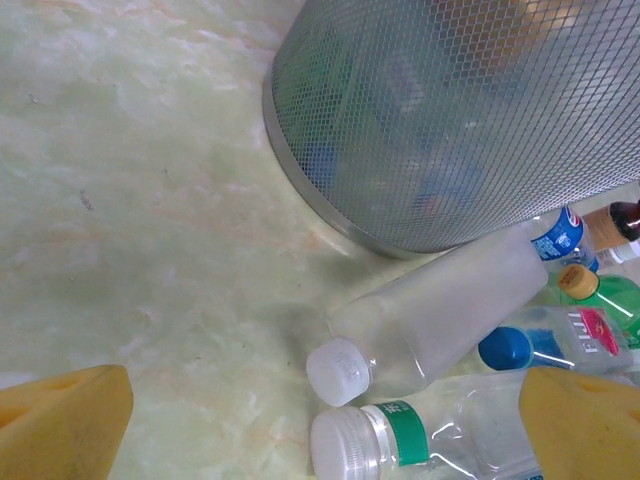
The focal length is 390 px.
compared to the green bottle near x=614, y=294, is the white-labelled bottle near x=405, y=332 farther from or closer to the camera?
Answer:
Closer
The green bottle near x=614, y=294 is where the white-labelled bottle near x=405, y=332 has to end up. Which way does it move, left or right?
Answer:
Right
In terms of width, is the white-labelled bottle near x=405, y=332 smaller than 3 cm?
Answer:
No
